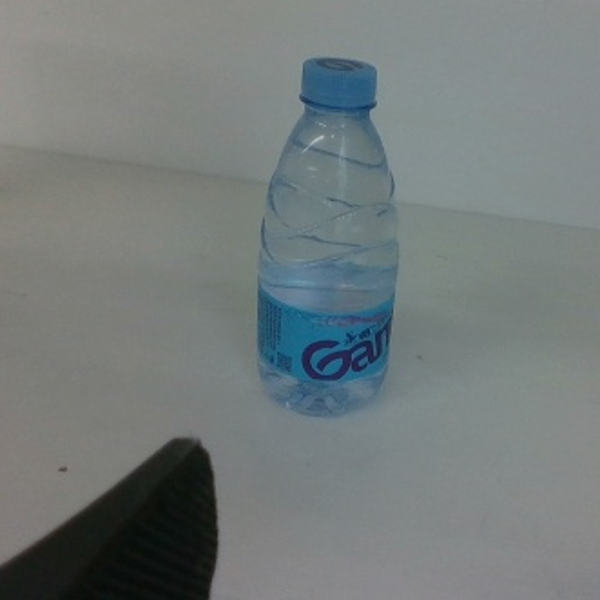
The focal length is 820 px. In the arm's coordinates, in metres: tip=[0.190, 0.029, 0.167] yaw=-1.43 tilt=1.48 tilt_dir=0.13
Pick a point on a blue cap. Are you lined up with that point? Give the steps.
Blue cap: pixel (338, 84)
Spot straight below the gripper: below the image
Error right in the image ≈ -0.035 m
Error up in the image ≈ 0.253 m
Image right, in the arm's axes = (cos(yaw), sin(yaw)) = (cos(-1.43), sin(-1.43)) = (0.140, -0.990)
Image up, in the arm's axes = (-sin(yaw), cos(yaw)) = (0.990, 0.140)
Move = error right · image right + error up · image up = -0.035 · (0.140, -0.990) + 0.253 · (0.990, 0.140) = (0.246, 0.070) m
Target = tip + move = (0.190, 0.029) + (0.246, 0.070) = (0.436, 0.099) m
Length of the move = √(0.246² + 0.070²) = 0.256 m
Lined up (within 0.02 m)? 0.256 ≥ 0.02, so no
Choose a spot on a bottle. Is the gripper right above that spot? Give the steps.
Bottle: pixel (329, 249)
Spot straight below the gripper: below the image
Error right in the image ≈ -0.033 m
Error up in the image ≈ 0.241 m
Image right, in the arm's axes = (cos(yaw), sin(yaw)) = (cos(-1.43), sin(-1.43)) = (0.140, -0.990)
Image up, in the arm's axes = (-sin(yaw), cos(yaw)) = (0.990, 0.140)
Move = error right · image right + error up · image up = -0.033 · (0.140, -0.990) + 0.241 · (0.990, 0.140) = (0.234, 0.066) m
Target = tip + move = (0.190, 0.029) + (0.234, 0.066) = (0.424, 0.095) m
Length of the move = √(0.234² + 0.066²) = 0.243 m
Lined up (within 0.02 m)? 0.243 ≥ 0.02, so no
